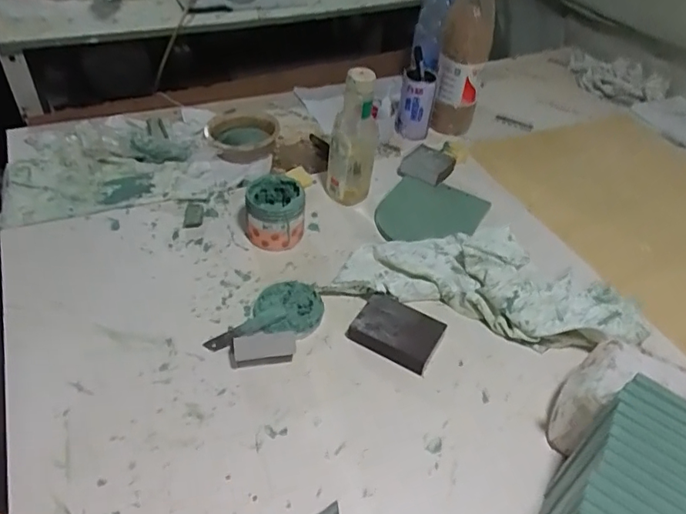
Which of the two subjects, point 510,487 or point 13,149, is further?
point 13,149

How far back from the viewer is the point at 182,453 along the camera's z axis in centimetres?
52.3

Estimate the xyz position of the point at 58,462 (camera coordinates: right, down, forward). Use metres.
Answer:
(-0.277, 0.200, 0.509)

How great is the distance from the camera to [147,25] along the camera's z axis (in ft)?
3.919

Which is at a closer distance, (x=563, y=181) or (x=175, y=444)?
(x=175, y=444)

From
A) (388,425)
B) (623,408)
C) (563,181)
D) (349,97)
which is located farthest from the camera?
(563,181)

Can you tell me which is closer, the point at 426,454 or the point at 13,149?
the point at 426,454

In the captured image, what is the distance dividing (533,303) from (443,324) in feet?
0.376

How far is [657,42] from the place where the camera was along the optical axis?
1.283 metres

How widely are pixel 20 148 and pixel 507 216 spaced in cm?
82.7

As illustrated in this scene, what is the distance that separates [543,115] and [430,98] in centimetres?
35.2

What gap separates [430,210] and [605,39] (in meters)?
0.915

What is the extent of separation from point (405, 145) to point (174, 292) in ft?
1.825

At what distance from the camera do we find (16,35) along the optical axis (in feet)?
3.747

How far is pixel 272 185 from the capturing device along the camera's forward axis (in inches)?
28.37

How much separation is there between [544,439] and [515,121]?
2.475 feet

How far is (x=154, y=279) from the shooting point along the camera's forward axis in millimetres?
662

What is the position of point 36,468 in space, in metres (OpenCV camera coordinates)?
(-0.296, 0.204, 0.505)

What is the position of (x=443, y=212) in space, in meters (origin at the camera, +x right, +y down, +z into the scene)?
(0.159, -0.071, 0.833)

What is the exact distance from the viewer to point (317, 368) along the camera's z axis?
1.965 ft

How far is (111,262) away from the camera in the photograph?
68.6 cm

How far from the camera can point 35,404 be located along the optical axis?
0.543 meters

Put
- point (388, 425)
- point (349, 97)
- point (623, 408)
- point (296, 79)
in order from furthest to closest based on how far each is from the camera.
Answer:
1. point (296, 79)
2. point (349, 97)
3. point (388, 425)
4. point (623, 408)
